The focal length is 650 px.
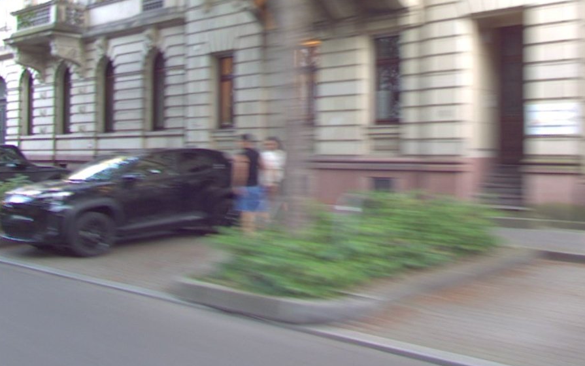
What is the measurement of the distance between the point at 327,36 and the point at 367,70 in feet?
3.94

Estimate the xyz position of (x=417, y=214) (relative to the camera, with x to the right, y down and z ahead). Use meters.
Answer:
(1.53, 0.37, 7.85)

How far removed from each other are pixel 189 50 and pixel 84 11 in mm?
5681

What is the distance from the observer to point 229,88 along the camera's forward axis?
17.4m

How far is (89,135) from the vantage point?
2072 cm

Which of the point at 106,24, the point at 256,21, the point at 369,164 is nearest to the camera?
the point at 369,164

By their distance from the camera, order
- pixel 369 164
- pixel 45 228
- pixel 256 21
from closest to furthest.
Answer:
1. pixel 45 228
2. pixel 369 164
3. pixel 256 21

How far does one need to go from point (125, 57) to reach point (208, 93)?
400cm

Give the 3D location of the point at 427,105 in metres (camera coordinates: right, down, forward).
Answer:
(2.59, -1.44, 12.25)

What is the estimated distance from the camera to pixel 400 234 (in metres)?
7.21

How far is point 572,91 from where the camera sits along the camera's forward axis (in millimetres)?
10183

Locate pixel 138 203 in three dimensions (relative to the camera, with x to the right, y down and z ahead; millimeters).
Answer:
(-2344, 290, 10349)

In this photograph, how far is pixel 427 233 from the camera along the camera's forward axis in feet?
25.8

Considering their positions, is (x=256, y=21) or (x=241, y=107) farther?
(x=241, y=107)

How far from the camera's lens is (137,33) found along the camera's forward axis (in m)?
18.9

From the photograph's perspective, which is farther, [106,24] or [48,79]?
[48,79]

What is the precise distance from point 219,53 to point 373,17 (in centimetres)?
474

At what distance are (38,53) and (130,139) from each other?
586 centimetres

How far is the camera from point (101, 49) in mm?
20023

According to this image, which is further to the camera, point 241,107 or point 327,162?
point 241,107

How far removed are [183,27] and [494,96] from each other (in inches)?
349

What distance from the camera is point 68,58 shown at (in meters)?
20.5

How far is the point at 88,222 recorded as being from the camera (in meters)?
9.81
